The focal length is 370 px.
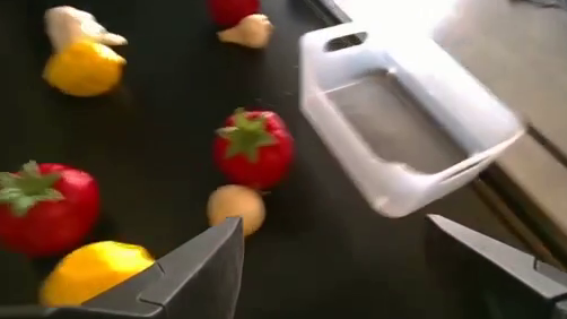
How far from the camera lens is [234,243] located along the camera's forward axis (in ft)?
0.306

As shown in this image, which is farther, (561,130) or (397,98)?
(561,130)

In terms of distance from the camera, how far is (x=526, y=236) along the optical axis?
1.071 feet

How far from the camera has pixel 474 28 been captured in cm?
220.4

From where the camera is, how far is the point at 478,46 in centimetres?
208.6

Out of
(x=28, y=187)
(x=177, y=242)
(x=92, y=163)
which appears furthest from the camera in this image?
(x=92, y=163)

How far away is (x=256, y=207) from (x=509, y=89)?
2.024 m

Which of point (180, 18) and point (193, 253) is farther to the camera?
point (180, 18)

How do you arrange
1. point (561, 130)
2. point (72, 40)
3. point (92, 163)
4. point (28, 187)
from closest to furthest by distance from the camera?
point (28, 187), point (92, 163), point (72, 40), point (561, 130)

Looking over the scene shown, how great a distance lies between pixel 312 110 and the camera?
0.384 m

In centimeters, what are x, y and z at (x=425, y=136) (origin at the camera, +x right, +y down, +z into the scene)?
(15.8, -2.6, 40.0)

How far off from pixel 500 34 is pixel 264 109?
2.348 m

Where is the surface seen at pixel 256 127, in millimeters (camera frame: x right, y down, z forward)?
(-21, -27, 308)

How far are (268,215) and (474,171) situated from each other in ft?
0.608

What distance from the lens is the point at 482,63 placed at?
6.525ft

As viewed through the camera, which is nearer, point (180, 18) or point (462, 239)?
point (462, 239)

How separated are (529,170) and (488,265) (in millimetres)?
1795

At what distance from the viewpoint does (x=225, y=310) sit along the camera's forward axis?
0.288 feet

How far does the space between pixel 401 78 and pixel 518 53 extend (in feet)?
6.959

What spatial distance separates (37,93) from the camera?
0.403 meters

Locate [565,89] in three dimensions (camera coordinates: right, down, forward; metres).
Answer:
(1.532, -0.379, 1.894)

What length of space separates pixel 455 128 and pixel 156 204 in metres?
0.305

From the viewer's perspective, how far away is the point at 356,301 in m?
0.289
